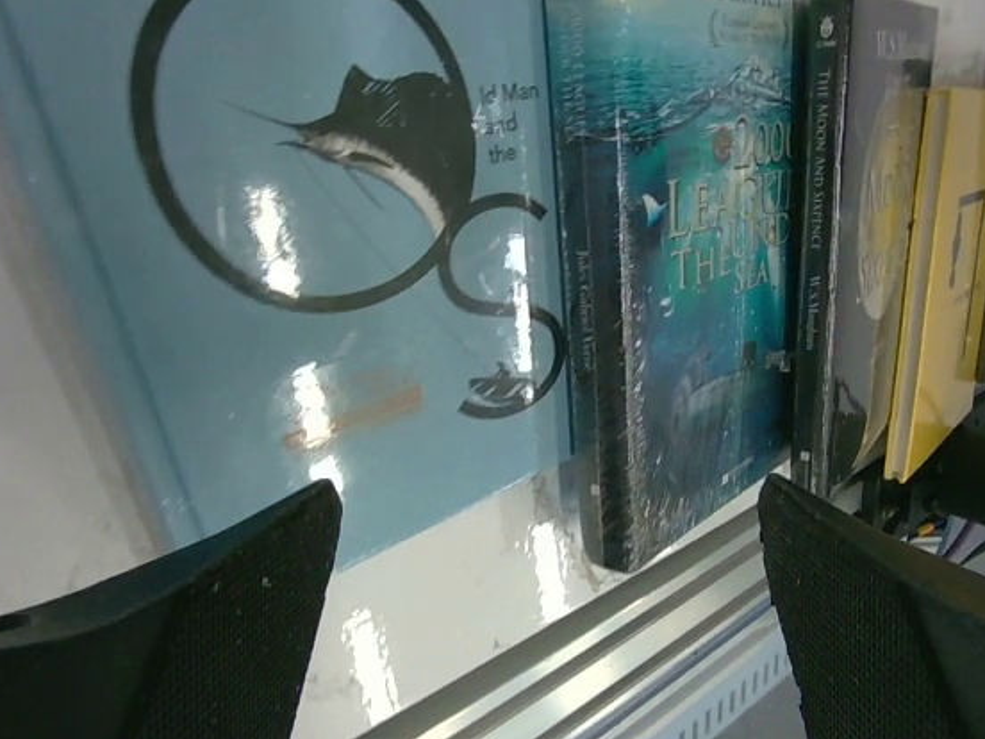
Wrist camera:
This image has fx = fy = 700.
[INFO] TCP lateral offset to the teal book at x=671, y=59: Right 3.9 cm.
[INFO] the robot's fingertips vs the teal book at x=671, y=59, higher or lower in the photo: Lower.
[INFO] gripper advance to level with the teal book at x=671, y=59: 13.8 cm.
